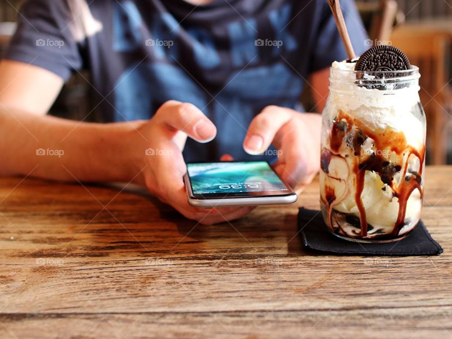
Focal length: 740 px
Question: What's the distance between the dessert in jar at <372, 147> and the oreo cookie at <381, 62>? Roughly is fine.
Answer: about 60 mm

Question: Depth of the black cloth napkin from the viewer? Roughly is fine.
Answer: about 542 mm

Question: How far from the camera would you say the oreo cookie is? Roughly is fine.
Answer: about 522 mm

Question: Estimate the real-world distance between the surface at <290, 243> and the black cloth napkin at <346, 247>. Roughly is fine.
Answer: about 43 mm

